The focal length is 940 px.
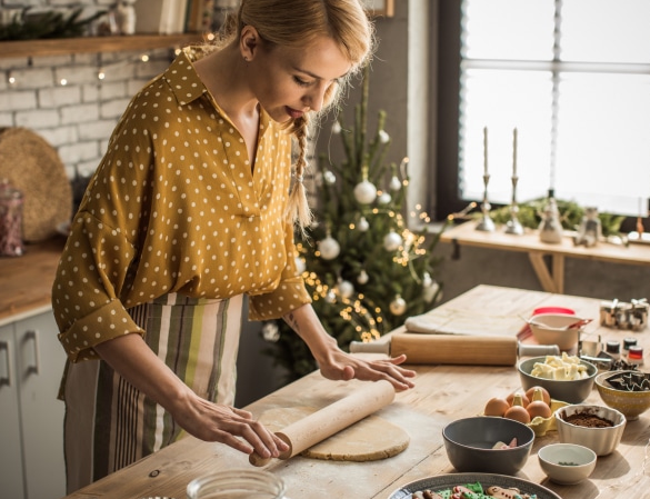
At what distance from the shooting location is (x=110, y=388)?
6.57ft

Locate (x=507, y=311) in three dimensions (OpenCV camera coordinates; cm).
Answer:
(51, 17, 261)

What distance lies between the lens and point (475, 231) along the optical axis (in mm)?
3709

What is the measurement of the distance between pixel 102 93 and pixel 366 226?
1287mm

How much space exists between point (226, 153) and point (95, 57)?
2.26 meters

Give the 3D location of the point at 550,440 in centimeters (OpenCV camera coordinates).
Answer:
(43, 36, 178)

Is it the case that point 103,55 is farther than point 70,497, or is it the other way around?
point 103,55

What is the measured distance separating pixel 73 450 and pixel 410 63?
94.8 inches

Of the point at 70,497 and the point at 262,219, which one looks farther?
the point at 262,219

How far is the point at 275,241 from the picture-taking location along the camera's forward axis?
2.05m

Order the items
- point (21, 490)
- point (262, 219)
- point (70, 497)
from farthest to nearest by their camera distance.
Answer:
point (21, 490)
point (262, 219)
point (70, 497)

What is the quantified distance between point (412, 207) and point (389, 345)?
1.97 meters

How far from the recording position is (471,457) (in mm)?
1591

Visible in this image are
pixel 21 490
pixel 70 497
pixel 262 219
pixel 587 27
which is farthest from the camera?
pixel 587 27

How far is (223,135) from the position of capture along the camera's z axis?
73.7 inches

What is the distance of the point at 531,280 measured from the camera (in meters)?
3.94

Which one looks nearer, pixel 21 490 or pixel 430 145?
pixel 21 490

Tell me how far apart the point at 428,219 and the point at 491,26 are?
877mm

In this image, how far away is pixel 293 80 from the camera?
175 cm

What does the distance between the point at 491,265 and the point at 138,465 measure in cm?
258

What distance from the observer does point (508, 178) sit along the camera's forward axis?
4087 millimetres

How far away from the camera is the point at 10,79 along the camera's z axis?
140 inches

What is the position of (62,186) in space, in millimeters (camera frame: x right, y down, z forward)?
(-1041, -251, 3732)
